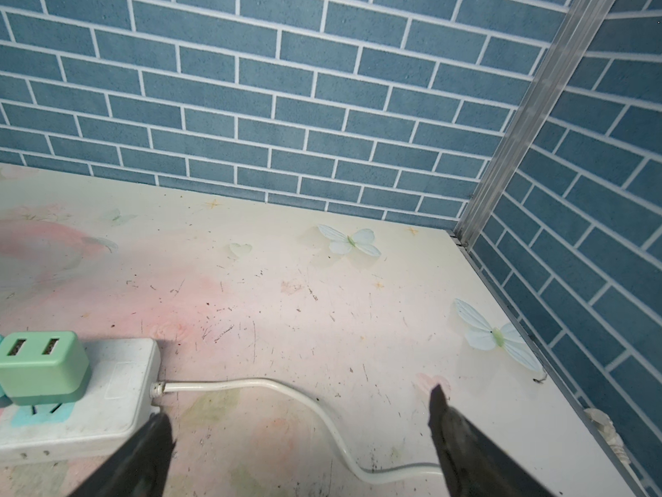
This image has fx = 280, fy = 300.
Poking the mint green plug so it moves toward the image's vertical centre line: right or left side?
left
If you faced the camera, which of your ears, right or left, would be farther from the white power strip?
left
Which direction, right or left, in the camera's frame, would you tell someone to slide the gripper so it sits level with the white power strip side to side?
left
